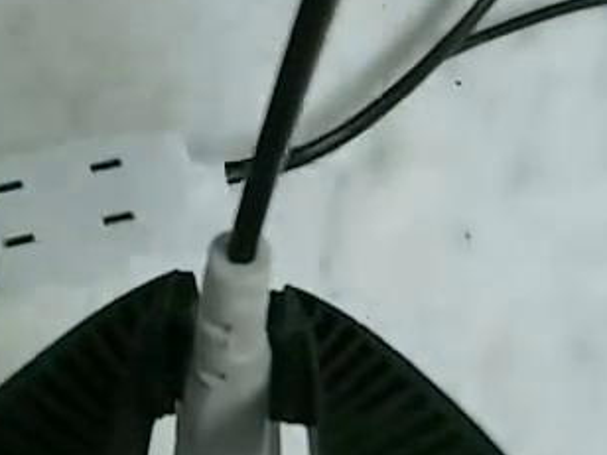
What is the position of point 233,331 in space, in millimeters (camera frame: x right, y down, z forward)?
(-9, 14, 120)

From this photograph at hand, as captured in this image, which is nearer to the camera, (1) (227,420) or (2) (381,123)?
(1) (227,420)

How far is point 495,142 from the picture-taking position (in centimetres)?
21.9

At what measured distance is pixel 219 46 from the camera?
21.9 cm

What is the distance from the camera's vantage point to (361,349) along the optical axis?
4.66 inches

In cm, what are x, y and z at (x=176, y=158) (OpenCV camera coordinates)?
(-3.1, -1.7, 21.6)

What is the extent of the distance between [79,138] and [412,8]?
8.9cm

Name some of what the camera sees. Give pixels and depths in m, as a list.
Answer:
- white socket block [83,207]: 0.213 m

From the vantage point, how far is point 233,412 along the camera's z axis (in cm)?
12.4

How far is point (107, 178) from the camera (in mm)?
214

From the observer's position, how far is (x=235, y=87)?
21.8 cm

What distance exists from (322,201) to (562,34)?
7.3 centimetres

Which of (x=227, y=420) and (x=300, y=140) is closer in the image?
(x=227, y=420)

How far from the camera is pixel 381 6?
221 millimetres

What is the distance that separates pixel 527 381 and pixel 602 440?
0.02 meters

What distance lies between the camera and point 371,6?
22.1cm

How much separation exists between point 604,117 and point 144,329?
0.14 metres
